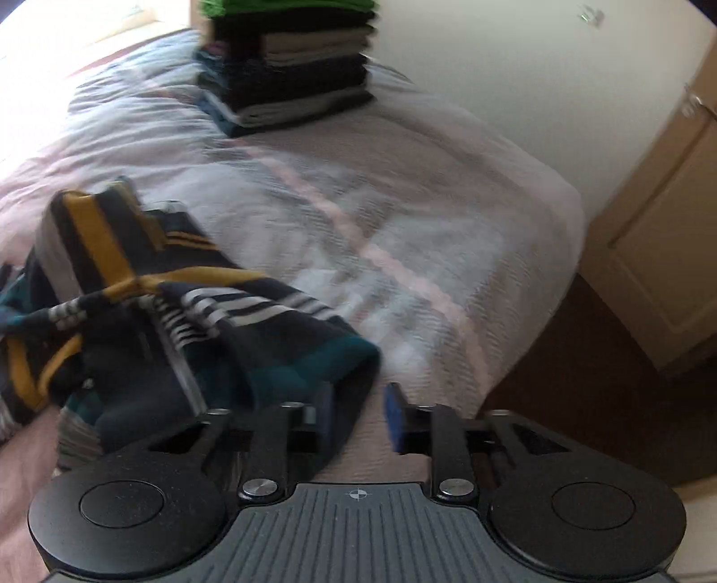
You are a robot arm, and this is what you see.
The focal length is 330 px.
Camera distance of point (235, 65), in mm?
374 millimetres
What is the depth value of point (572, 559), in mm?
33 millimetres
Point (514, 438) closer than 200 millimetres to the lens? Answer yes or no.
yes
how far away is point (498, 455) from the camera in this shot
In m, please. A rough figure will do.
0.07 metres
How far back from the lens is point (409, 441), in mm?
88 millimetres
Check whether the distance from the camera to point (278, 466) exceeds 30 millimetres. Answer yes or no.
yes
